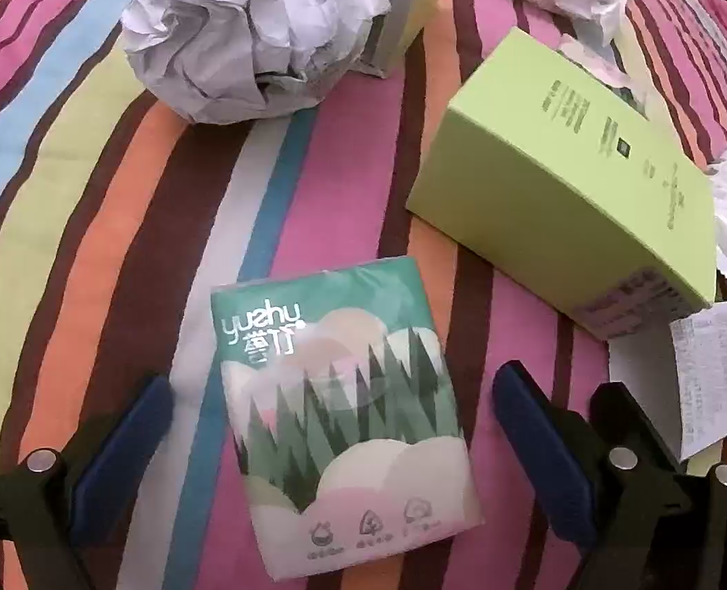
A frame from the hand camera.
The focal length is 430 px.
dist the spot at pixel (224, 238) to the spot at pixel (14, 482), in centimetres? 9.0 centimetres
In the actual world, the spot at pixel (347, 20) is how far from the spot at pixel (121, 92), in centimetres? 9.7 centimetres
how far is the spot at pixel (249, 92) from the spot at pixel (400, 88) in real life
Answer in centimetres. 7.6 centimetres
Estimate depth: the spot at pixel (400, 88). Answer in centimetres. 15.3 centimetres
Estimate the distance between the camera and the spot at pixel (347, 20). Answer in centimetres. 9.5 centimetres
